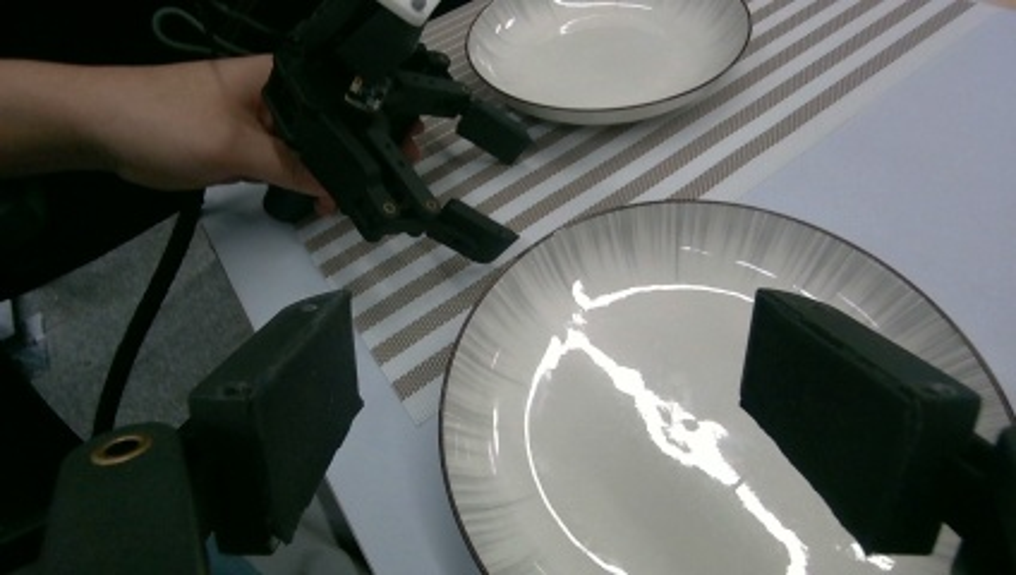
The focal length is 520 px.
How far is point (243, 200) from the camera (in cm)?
33.3
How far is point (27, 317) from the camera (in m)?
1.216
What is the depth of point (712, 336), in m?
0.217
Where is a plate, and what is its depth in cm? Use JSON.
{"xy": [588, 63], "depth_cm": 36.2}
